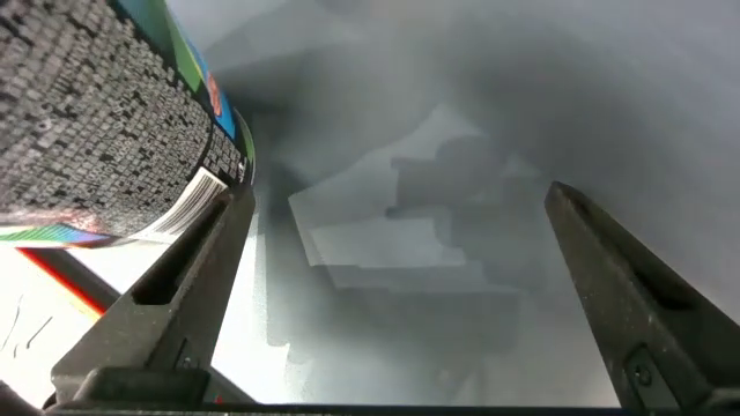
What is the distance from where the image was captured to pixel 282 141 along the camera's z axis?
15.1 cm

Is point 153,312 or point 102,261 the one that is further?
point 102,261

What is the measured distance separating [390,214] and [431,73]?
0.07 meters

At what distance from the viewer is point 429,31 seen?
0.554ft

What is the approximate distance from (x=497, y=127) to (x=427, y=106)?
3.2cm

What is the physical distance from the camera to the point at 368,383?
13.9 centimetres

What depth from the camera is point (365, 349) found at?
141mm

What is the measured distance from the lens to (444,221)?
154 millimetres

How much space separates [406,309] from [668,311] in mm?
85

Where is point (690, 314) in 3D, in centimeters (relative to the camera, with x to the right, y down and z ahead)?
(6.4, 2.1, 7.6)

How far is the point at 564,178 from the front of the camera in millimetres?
163

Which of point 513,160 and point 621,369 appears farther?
point 513,160

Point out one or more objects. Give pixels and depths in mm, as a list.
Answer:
- green chip can (104,117): 73 mm

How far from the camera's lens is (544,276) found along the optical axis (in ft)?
0.51

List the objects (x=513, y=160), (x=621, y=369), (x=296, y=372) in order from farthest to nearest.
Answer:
(x=513, y=160)
(x=296, y=372)
(x=621, y=369)

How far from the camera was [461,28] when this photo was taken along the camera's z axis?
17.1 centimetres

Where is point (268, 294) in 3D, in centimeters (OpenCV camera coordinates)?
(-3.8, 3.1, 14.1)

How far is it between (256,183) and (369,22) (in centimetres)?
8.6
